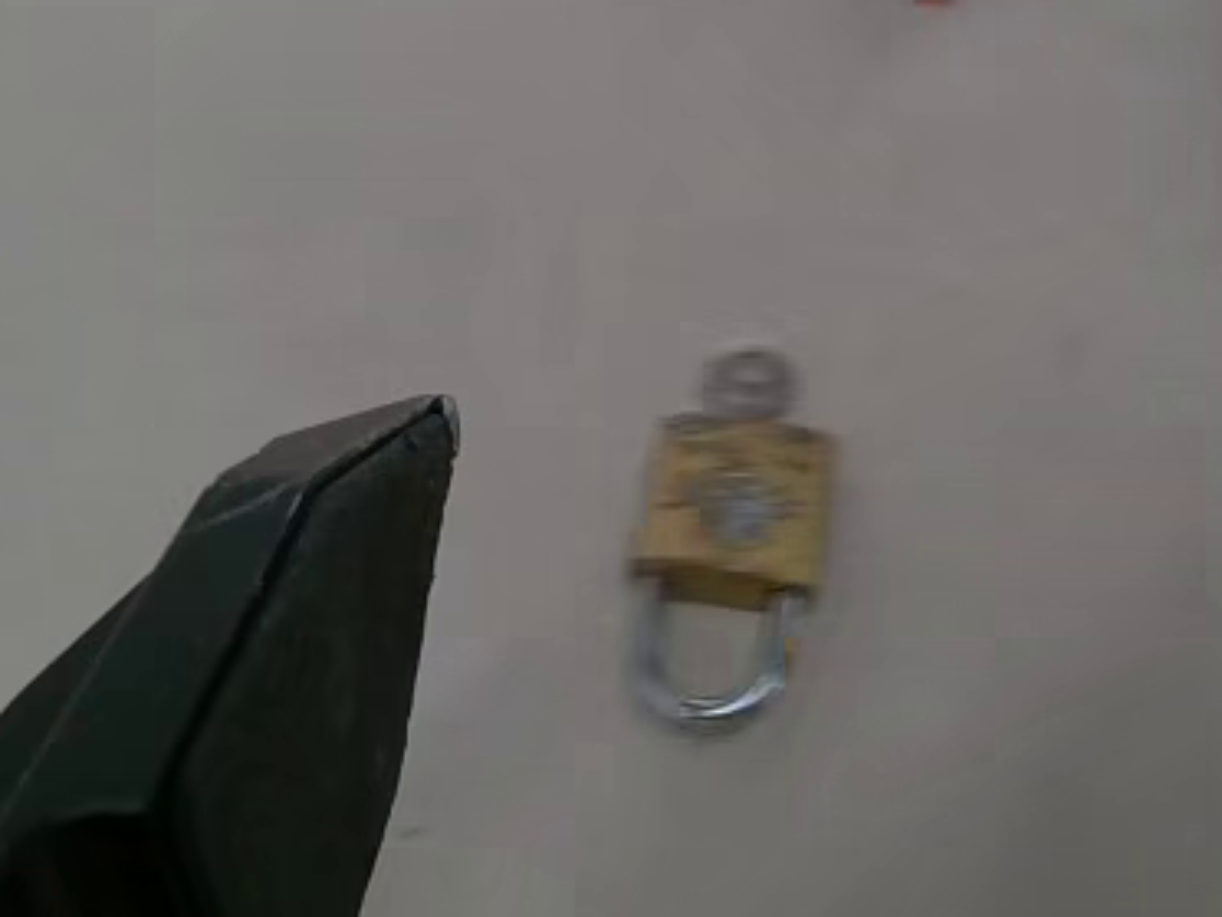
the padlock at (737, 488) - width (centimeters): 2.1
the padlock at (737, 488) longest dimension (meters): 0.037
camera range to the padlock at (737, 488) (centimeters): 15.3
